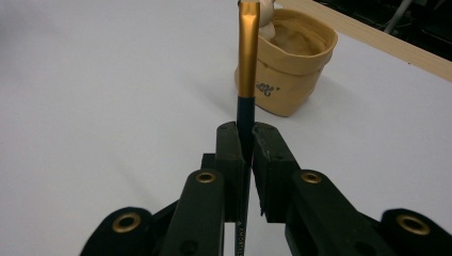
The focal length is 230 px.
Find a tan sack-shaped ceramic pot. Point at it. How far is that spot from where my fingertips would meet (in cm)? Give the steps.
Where the fingertips would meet: at (243, 141), depth ≈ 11.2 cm
Tan sack-shaped ceramic pot: at (294, 56), depth ≈ 17.9 cm
Ahead = object depth − fingertip depth = 17.9 − 11.2 = 6.7 cm
Right of the fingertips ≈ 4.5 cm
Down from the fingertips ≈ -6.2 cm
Distance = √(ahead² + right² + down²) = √(6.7² + 4.5² + (-6.2)²) = 10.2 cm
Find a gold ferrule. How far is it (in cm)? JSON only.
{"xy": [249, 21], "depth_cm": 7.6}
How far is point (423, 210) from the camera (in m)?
0.189
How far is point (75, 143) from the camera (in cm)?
21.6
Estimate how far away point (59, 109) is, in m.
0.240
